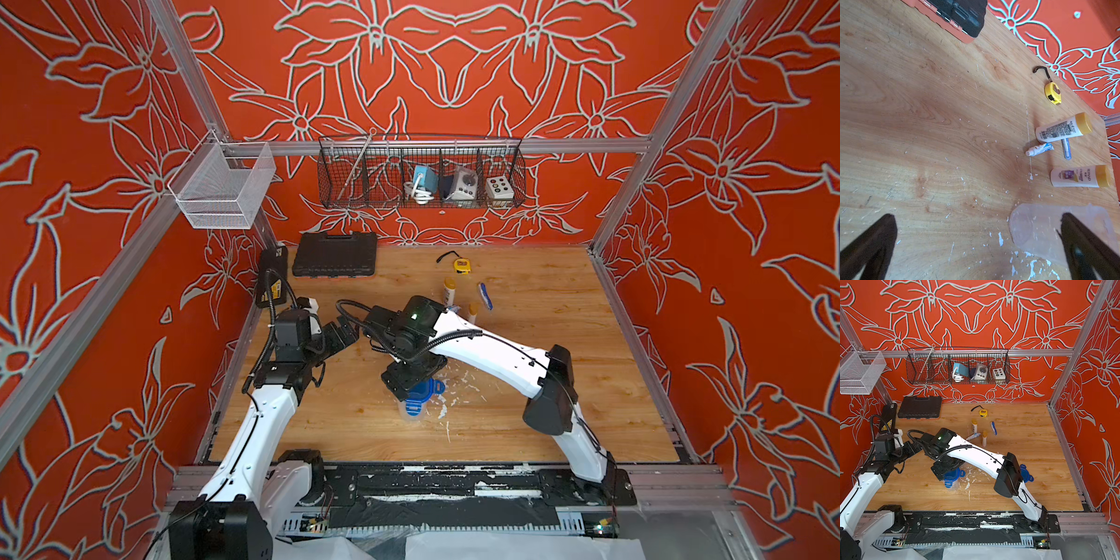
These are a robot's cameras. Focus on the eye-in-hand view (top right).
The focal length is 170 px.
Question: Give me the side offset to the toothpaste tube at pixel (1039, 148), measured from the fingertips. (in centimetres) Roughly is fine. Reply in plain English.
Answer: The horizontal offset in the image from the tool tip to the toothpaste tube at pixel (1039, 148) is 14 centimetres right.

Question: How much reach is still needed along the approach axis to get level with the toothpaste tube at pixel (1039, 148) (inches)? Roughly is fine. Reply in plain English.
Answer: The along-axis distance from the fingertips to the toothpaste tube at pixel (1039, 148) works out to 10 inches.

